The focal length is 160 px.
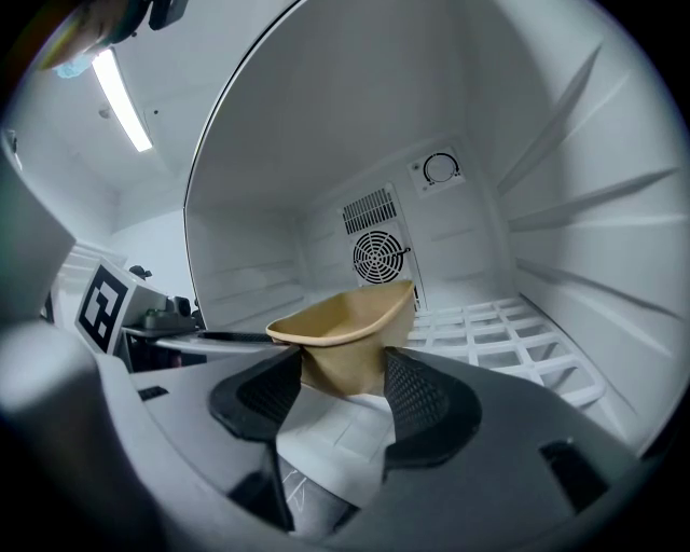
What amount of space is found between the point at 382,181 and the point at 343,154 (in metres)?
0.073

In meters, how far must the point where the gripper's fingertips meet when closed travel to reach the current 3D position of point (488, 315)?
0.157

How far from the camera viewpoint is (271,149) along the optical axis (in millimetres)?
142

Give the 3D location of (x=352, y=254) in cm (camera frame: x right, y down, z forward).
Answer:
(1.0, -2.6, 27.2)

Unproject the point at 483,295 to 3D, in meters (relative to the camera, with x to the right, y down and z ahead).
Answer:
(0.179, 0.033, 0.174)

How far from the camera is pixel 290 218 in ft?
1.075

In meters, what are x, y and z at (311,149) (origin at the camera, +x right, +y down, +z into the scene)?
(-0.040, -0.139, 0.159)

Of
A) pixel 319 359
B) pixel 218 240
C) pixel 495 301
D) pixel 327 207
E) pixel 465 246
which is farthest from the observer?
pixel 327 207

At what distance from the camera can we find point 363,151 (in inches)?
7.22

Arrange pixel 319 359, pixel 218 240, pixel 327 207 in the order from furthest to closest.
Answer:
pixel 327 207, pixel 218 240, pixel 319 359

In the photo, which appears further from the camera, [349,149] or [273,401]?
[349,149]

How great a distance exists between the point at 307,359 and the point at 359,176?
0.257 metres

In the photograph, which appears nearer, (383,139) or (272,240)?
(383,139)

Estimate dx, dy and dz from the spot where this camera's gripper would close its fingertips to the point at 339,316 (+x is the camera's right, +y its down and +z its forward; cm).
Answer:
(-0.1, -0.1, 7.2)

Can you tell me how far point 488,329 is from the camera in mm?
113

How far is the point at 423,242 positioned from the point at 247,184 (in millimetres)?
253

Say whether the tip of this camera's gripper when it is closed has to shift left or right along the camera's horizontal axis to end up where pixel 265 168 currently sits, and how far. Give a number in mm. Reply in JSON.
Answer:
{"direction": "left", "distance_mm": 92}

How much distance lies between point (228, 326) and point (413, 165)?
359mm

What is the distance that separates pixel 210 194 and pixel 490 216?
1.192 ft

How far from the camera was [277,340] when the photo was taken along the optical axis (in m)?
0.100

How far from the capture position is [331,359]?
8.6cm

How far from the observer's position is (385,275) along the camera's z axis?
0.788 feet

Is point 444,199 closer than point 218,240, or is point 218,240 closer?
point 444,199

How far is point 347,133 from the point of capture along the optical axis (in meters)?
0.146

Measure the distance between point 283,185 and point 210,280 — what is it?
0.582 feet

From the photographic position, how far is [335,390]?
0.090 meters

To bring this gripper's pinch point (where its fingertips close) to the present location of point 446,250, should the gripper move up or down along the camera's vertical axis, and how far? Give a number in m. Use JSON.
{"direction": "up", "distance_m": 0.079}
